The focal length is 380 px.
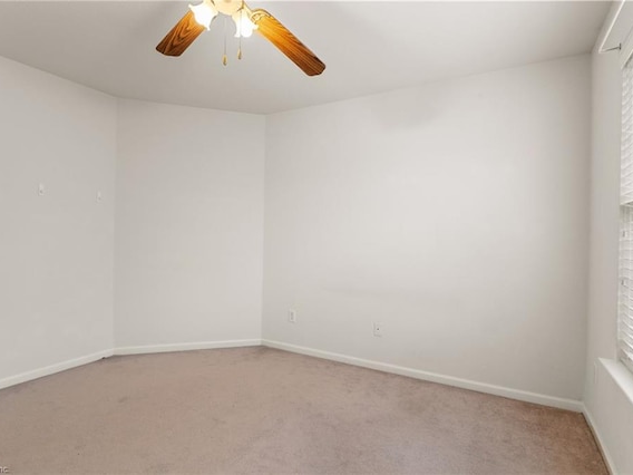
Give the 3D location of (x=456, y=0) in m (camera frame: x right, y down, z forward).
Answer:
(0.74, -1.25, 1.98)

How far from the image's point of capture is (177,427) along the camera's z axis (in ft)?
7.35

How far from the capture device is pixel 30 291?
119 inches

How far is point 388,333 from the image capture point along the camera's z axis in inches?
127

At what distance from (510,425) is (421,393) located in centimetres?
64

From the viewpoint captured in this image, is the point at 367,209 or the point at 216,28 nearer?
the point at 216,28

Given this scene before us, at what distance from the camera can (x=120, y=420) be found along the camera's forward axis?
2.33 metres

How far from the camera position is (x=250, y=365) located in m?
3.33

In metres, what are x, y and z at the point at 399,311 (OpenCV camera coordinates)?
(0.70, 0.62, 3.18)

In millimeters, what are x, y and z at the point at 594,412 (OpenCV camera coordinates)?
(1612, 1011, 2154)

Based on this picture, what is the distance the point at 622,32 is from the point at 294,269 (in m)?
2.92

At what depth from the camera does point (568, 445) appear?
6.72ft

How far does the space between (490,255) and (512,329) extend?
0.54 metres

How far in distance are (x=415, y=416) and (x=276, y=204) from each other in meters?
2.35

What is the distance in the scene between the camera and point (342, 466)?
188 centimetres

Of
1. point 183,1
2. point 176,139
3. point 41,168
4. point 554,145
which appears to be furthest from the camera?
point 176,139

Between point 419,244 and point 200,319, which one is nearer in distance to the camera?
point 419,244

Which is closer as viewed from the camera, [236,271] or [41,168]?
[41,168]

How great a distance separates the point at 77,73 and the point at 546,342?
407 cm

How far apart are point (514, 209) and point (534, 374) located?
1164mm

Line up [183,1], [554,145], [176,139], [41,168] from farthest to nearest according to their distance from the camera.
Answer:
[176,139] > [41,168] > [554,145] > [183,1]

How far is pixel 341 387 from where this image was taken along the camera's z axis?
2.86 m

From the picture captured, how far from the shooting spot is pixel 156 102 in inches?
145
